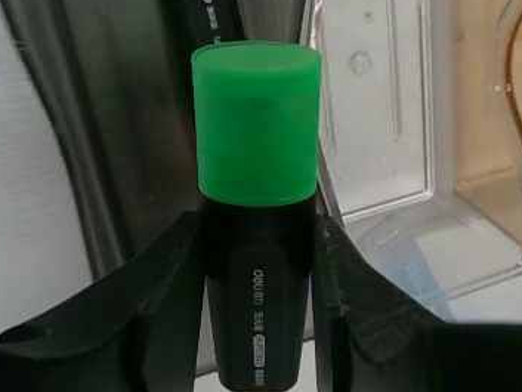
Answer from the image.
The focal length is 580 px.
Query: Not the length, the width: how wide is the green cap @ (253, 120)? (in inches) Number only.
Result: 1.0
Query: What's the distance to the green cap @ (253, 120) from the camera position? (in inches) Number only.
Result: 4.5
